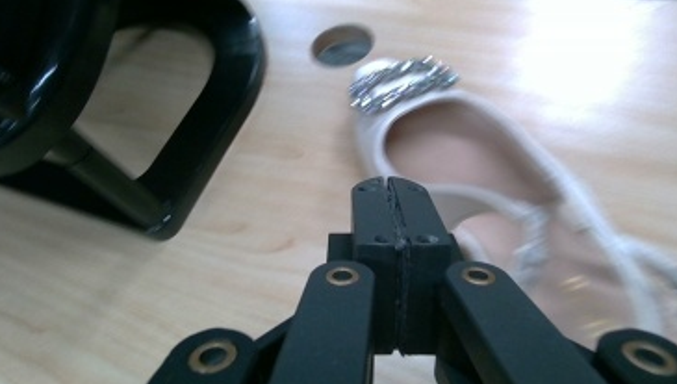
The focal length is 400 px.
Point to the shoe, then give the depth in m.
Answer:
(444, 145), 0.243 m

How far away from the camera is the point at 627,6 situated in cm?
27.6

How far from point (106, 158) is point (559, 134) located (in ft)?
0.819

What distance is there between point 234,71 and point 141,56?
0.114m

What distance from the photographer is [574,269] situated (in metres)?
0.192

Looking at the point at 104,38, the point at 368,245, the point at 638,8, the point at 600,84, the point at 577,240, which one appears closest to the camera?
the point at 368,245

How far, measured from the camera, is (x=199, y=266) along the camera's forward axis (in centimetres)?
23.8

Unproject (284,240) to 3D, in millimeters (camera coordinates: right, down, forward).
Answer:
(-31, 28, 235)

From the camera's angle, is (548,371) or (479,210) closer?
(548,371)

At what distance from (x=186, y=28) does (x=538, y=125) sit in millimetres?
310

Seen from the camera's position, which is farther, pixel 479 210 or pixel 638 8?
pixel 638 8

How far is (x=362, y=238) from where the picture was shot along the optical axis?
0.085 metres

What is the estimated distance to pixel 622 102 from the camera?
0.237 m

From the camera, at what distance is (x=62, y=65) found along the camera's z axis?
6.49 inches

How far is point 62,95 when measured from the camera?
0.167m

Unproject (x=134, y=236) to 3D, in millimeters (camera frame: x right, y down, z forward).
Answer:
(-128, 28, 258)

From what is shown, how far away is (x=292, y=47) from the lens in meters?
0.326

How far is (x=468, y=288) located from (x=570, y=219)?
0.161m
